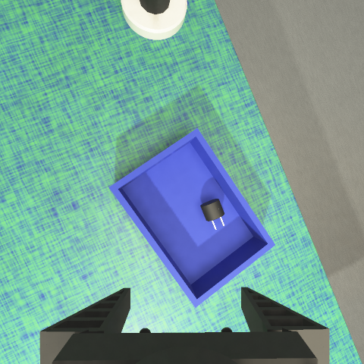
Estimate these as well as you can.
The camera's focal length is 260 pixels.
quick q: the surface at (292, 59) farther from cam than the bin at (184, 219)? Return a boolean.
true
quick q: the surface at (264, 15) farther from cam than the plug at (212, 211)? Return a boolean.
true
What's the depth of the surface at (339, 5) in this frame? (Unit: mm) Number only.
1113
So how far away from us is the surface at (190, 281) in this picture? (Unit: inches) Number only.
14.5
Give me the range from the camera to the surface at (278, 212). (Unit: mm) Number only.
388
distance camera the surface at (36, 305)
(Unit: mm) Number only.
344
